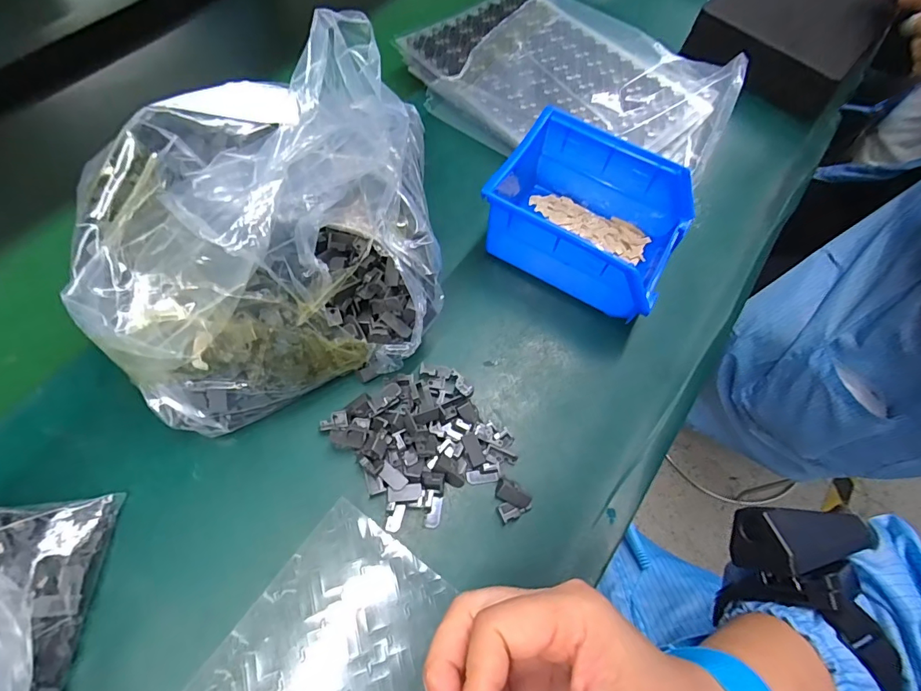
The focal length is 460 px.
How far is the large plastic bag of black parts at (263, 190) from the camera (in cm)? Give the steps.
Opposite edges: (68, 314), (421, 116)
True size ~ 24.1 cm
Apparent size = sqrt((421 - 68)**2 + (314 - 116)**2) = 405 px
Depth = focal length * true size / apparent size = 460 * 24.1 / 405 = 27.4 cm
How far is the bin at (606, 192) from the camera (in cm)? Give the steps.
Opposite edges: (489, 178), (668, 261)
True size ~ 15.1 cm
Apparent size = sqrt((668 - 489)**2 + (261 - 178)**2) = 197 px
Depth = focal length * true size / apparent size = 460 * 15.1 / 197 = 35.3 cm
